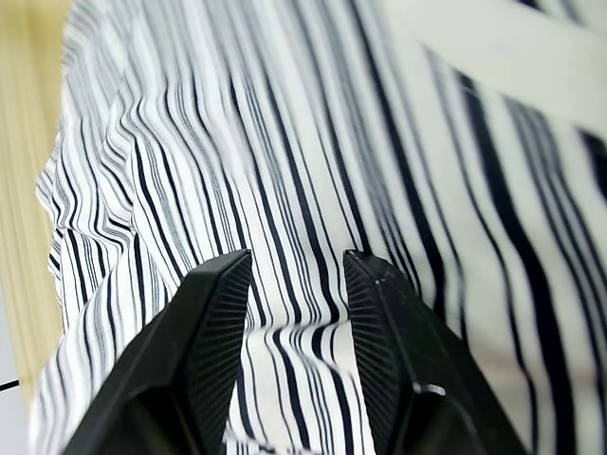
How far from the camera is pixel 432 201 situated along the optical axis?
0.278 feet

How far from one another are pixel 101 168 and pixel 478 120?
0.211 m

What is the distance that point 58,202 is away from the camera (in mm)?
226

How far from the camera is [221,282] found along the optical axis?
7.1 centimetres

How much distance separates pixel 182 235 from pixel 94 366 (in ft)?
0.413

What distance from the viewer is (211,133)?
5.12 inches

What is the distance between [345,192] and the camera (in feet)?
0.329

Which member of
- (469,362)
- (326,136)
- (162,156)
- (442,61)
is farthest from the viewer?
(162,156)

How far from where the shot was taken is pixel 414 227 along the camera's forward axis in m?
0.088

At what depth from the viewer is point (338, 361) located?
10.7 cm

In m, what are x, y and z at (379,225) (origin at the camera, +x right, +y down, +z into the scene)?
(0.024, -0.006, 0.095)

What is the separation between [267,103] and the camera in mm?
112

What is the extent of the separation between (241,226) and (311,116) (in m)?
0.054

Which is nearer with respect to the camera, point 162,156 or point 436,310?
point 436,310

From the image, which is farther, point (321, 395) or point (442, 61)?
point (321, 395)

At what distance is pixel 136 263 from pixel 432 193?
0.532 ft

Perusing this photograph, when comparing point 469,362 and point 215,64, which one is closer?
point 469,362

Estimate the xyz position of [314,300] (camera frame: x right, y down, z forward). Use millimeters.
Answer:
(3, 22, 113)

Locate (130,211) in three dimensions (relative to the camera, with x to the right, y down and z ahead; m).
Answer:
(-0.102, -0.019, 0.167)

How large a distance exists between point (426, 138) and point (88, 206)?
0.715ft

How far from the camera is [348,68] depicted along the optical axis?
91mm

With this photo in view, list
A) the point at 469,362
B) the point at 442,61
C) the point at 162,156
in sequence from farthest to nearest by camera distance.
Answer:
the point at 162,156 > the point at 442,61 > the point at 469,362

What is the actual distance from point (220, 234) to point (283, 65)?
7.3 cm
